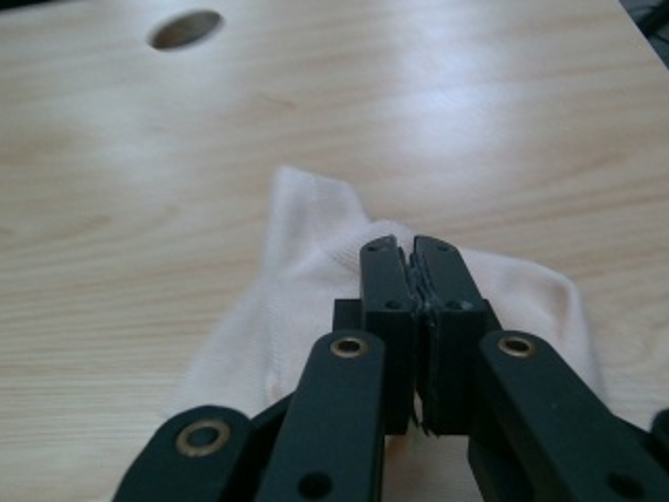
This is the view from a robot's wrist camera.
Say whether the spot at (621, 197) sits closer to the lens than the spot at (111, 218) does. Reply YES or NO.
YES
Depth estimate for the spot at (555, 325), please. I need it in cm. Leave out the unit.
12
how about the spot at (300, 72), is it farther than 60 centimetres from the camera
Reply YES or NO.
NO
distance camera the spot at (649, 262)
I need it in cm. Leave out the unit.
14
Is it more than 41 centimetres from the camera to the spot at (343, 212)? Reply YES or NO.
NO
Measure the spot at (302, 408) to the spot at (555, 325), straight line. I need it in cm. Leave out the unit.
8
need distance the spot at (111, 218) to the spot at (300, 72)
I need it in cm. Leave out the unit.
12
